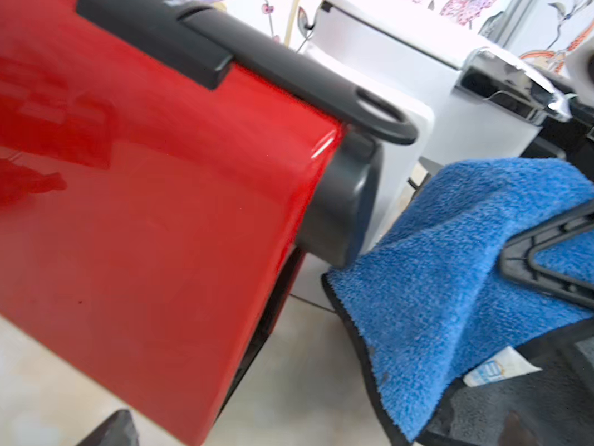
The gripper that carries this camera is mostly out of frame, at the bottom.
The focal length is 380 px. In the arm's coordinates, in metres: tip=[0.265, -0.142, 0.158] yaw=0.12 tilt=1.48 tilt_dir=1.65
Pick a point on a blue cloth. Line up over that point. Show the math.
Blue cloth: at (444, 276)
Where the gripper would land: below the picture
Error right in the picture ≈ 0.056 m
Error up in the picture ≈ 0.071 m
Picture right, in the arm's axes = (cos(yaw), sin(yaw)) = (cos(0.12), sin(0.12)) = (0.993, 0.120)
Picture up, in the arm's axes = (-sin(yaw), cos(yaw)) = (-0.120, 0.993)
Move = error right × picture right + error up × picture up = 0.056 × (0.993, 0.120) + 0.071 × (-0.120, 0.993) = (0.047, 0.077) m
Target = tip + move = (0.265, -0.142) + (0.047, 0.077) = (0.312, -0.065) m
Distance to move = √(0.047² + 0.077²) = 0.090 m
Lined up before the move (within 0.02 m)? 0.090 ≥ 0.02, so no
